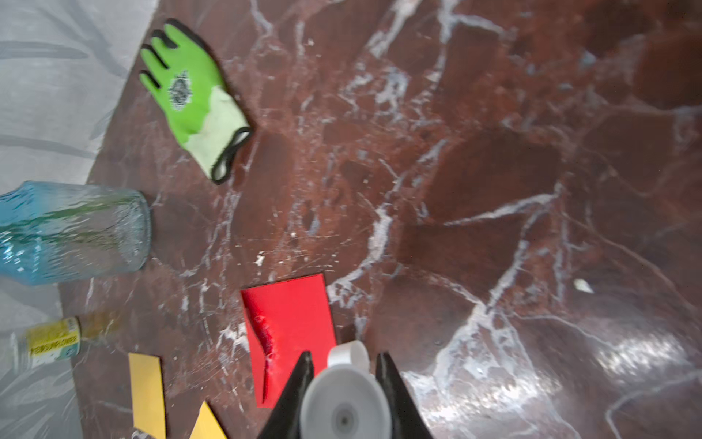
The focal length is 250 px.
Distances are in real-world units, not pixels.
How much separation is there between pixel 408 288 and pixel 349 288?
48 millimetres

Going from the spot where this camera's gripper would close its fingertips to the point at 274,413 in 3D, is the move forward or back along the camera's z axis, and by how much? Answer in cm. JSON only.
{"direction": "back", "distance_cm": 3.1}

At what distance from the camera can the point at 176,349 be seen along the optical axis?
338mm

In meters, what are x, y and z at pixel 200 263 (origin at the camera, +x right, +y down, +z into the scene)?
(-0.176, 0.050, 0.306)

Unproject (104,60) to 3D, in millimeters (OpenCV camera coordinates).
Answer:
(-398, -250, 412)

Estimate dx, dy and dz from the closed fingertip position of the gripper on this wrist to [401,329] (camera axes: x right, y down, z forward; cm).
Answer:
(4.2, 2.2, 8.3)

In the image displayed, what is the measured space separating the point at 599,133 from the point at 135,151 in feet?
1.786

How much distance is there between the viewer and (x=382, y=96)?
0.606ft

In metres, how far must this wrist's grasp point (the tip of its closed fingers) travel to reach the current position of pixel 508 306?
0.110

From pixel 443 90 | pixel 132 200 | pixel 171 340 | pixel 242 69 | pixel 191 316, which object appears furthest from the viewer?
pixel 132 200

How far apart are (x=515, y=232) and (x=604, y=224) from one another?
0.123 feet

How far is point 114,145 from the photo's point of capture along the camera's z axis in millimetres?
443

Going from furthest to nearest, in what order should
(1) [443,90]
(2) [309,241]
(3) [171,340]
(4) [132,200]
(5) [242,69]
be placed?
(4) [132,200] > (3) [171,340] > (5) [242,69] > (2) [309,241] > (1) [443,90]

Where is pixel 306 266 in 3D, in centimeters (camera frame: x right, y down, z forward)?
(-3.2, 3.8, 22.2)

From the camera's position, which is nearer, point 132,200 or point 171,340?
point 171,340

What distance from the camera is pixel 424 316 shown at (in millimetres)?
170

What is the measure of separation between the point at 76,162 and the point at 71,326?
13.20 inches

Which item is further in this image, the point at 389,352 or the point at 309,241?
the point at 309,241

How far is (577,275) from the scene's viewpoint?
0.130 meters

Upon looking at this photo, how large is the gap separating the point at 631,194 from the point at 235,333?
32.7 cm

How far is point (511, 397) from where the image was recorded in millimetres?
145

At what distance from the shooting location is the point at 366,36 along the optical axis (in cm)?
19.1

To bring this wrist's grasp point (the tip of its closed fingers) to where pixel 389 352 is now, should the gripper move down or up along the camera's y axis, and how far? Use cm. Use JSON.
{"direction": "down", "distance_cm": 4.0}

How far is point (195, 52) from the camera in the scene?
0.934ft

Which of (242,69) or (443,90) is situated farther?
(242,69)

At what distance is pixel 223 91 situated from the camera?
26.1cm

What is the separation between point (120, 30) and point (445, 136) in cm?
53.1
